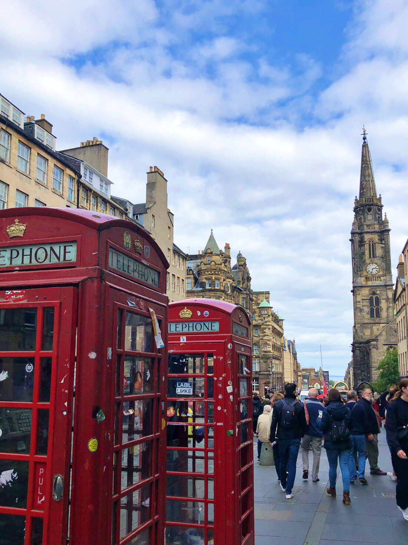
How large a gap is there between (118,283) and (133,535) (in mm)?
1687

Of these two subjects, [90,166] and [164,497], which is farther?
[90,166]

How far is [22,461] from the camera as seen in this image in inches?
112

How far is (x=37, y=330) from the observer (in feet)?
9.61

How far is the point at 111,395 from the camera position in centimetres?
299

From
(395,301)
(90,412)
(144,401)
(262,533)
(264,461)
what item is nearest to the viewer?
(90,412)

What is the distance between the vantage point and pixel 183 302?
6.26 metres

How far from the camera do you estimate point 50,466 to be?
2752 millimetres

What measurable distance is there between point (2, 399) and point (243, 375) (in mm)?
3834

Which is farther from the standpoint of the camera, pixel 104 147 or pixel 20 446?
pixel 104 147

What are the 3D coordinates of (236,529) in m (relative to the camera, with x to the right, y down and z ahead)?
(0.36, 2.85, 5.42)

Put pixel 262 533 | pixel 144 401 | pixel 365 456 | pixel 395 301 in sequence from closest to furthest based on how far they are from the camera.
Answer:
pixel 144 401
pixel 262 533
pixel 365 456
pixel 395 301

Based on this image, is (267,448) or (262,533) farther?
(267,448)

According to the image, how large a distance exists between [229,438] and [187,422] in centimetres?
64

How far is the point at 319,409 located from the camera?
36.6 feet

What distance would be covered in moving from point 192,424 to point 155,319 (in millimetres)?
2467

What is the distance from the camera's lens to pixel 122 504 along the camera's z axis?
10.5ft

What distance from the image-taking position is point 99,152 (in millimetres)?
36688

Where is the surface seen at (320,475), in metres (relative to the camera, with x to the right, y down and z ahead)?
(2.73, 4.76, 11.48)

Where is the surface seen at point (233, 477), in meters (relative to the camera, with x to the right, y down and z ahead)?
(0.33, 2.29, 5.47)

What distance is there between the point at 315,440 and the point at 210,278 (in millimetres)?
52109

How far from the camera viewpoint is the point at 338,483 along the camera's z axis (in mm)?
10359

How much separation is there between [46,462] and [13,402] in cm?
40
